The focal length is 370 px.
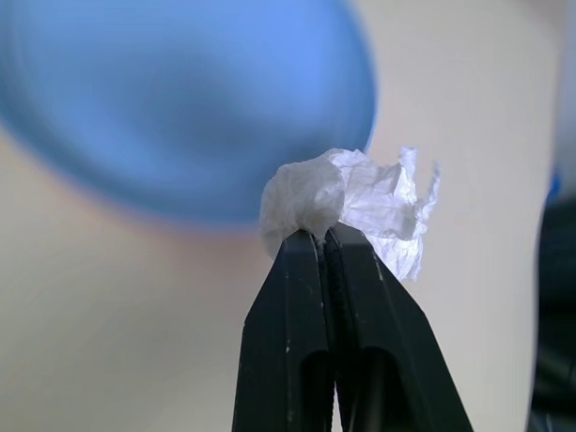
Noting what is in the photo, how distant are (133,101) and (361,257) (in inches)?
6.13

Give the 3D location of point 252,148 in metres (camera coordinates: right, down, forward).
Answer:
(-0.020, -0.037, 0.206)

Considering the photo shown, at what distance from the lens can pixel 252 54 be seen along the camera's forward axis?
225 mm

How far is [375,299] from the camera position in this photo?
6.5 cm

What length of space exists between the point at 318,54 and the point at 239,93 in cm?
6.8

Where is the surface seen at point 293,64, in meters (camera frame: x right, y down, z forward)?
(0.004, -0.096, 0.236)

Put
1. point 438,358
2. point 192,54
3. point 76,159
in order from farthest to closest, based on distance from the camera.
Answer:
point 192,54, point 76,159, point 438,358

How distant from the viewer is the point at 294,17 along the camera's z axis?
0.801ft

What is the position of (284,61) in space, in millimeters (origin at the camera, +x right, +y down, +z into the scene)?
(-2, -97, 234)

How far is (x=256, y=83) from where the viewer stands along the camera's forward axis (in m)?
0.221

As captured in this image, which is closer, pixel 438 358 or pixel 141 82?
pixel 438 358

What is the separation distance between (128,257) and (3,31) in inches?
4.48

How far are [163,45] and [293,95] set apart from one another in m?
0.079

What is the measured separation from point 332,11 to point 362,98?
0.197ft

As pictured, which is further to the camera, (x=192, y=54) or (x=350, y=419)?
(x=192, y=54)

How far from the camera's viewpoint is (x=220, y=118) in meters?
0.203

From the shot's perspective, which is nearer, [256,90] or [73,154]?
[73,154]

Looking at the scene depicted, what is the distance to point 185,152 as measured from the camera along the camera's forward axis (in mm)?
187

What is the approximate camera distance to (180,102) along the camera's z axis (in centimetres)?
19.5

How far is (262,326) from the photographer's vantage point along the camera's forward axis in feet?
0.207

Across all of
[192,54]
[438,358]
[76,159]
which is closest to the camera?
[438,358]

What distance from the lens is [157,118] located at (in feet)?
0.608

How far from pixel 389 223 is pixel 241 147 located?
11.4 cm
